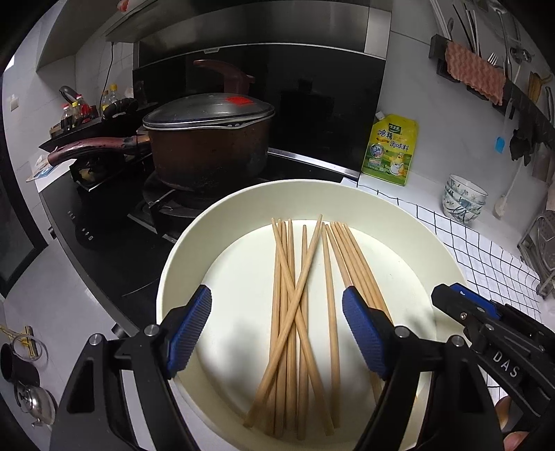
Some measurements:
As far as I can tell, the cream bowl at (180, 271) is 159 mm from the camera.
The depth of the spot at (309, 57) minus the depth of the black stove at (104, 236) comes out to 85 mm.
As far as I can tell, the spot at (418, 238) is 222 mm from the camera.
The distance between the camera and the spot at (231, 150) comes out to 231 mm.
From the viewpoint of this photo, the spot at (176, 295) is 146 mm away.
